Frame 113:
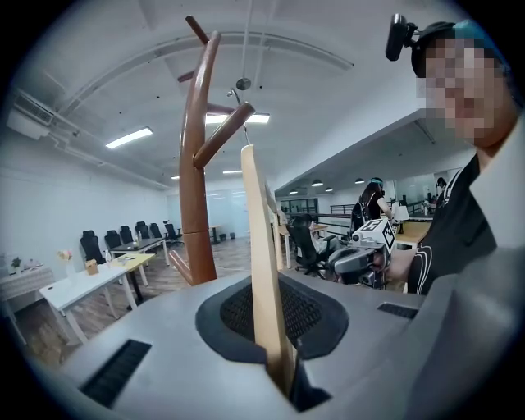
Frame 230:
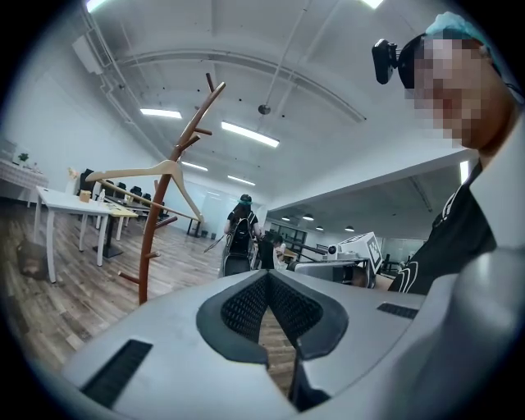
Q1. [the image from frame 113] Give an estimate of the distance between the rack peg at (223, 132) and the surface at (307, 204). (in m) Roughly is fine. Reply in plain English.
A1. Around 7.2 metres.

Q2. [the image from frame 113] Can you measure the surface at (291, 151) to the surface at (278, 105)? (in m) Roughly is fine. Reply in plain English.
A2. Around 1.7 metres, point to point.

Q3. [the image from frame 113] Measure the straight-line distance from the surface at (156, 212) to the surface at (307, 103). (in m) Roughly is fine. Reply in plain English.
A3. That's roughly 6.4 metres.

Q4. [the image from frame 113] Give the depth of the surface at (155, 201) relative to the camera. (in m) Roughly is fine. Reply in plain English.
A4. The camera is 4.3 metres from the surface at (155, 201).

